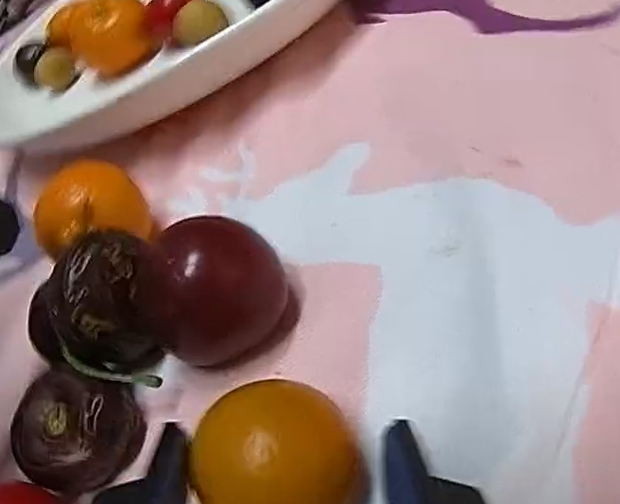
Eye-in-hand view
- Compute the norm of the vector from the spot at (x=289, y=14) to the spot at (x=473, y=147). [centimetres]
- 8.6 cm
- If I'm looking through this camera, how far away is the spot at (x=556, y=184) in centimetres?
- 14.9 cm
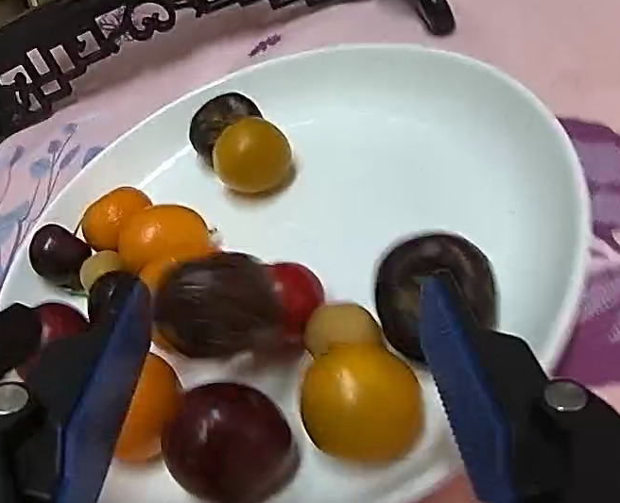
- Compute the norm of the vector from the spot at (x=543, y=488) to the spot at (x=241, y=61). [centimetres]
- 36.4 cm
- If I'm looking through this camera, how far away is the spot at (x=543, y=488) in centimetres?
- 7.0 cm
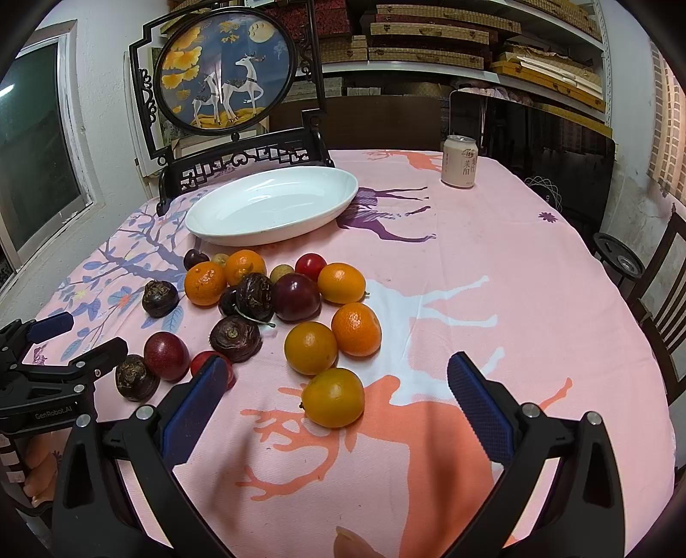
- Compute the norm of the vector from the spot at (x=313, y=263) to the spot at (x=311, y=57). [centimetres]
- 47.9 cm
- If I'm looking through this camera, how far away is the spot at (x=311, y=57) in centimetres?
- 40.1 cm
